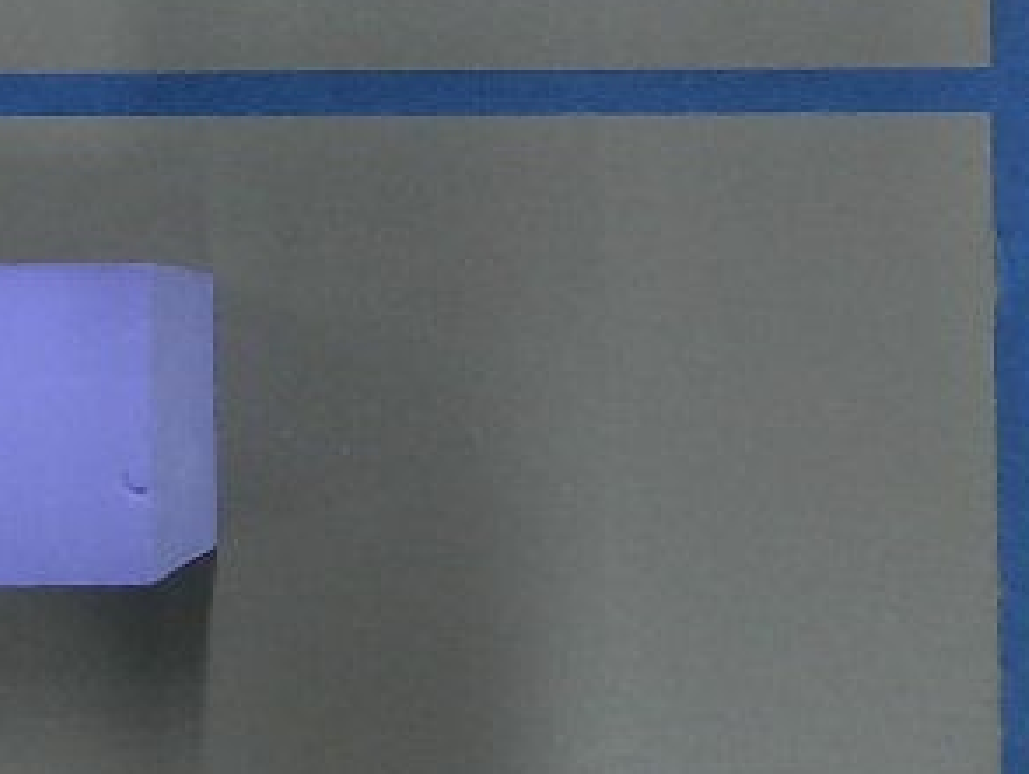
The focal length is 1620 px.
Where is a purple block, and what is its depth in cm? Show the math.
Location: (22, 404)
Endpoints: (24, 267), (24, 583)
Apparent size = 583 - 267 = 316 px
Physical size ≈ 5.9 cm
Distance from the camera = focal length · physical size / apparent size = 1620 · 5.9 / 316 = 30.2 cm
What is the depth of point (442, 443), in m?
0.358
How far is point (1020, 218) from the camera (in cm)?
35.4
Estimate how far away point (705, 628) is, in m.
0.352
